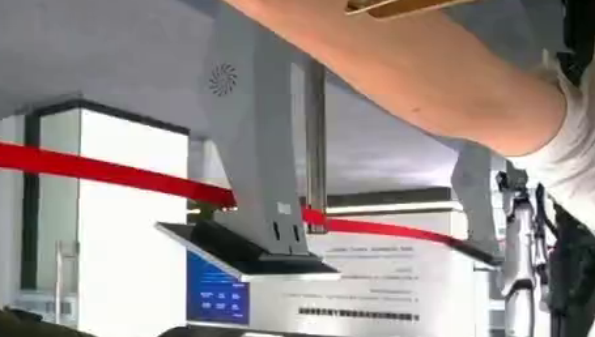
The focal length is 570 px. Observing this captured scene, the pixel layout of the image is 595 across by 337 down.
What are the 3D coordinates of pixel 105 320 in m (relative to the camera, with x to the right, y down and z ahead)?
(-1.152, 0.912, 3.258)

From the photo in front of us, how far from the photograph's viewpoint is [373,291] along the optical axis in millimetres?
7791

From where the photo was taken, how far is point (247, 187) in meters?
1.45

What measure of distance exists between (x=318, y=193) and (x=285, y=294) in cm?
660.7

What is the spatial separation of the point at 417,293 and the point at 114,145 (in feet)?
17.16

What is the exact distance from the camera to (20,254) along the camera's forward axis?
3468 millimetres

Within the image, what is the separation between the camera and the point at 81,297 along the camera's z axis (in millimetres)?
3126

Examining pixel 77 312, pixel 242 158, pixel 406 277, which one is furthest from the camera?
pixel 406 277

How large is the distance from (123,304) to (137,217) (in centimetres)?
56.6

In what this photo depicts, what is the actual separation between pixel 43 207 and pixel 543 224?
2788 mm

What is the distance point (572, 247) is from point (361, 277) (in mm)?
6109

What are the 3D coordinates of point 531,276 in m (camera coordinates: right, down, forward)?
(0.772, 0.360, 1.888)

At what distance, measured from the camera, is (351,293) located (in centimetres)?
792.5

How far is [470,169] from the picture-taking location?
3.49 meters

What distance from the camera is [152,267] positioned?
3646 mm

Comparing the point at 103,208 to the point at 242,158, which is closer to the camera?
the point at 242,158

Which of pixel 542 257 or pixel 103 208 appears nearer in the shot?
pixel 542 257

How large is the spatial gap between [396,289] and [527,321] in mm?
5939

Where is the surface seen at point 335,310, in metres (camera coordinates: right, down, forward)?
(0.538, 2.038, 8.001)

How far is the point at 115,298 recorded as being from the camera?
3.34 m

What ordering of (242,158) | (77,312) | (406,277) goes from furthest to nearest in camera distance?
1. (406,277)
2. (77,312)
3. (242,158)

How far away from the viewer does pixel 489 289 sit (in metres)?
7.36
